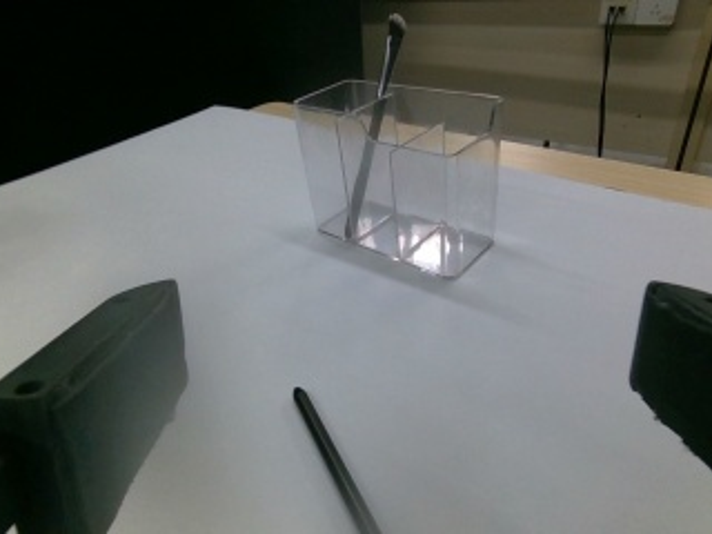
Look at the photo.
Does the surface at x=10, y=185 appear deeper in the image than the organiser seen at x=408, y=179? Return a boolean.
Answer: True
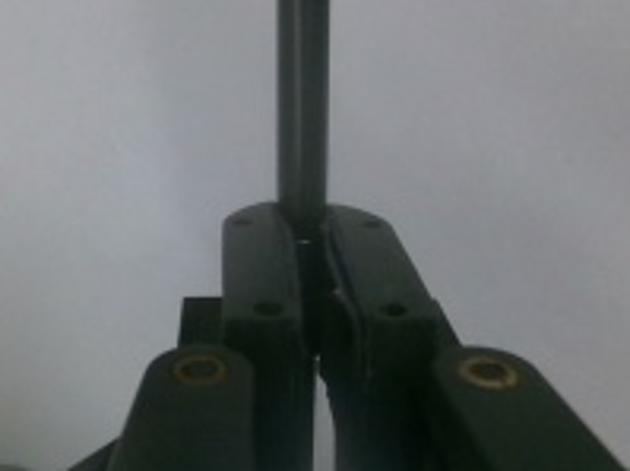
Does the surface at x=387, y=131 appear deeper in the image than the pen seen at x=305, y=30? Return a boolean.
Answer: True
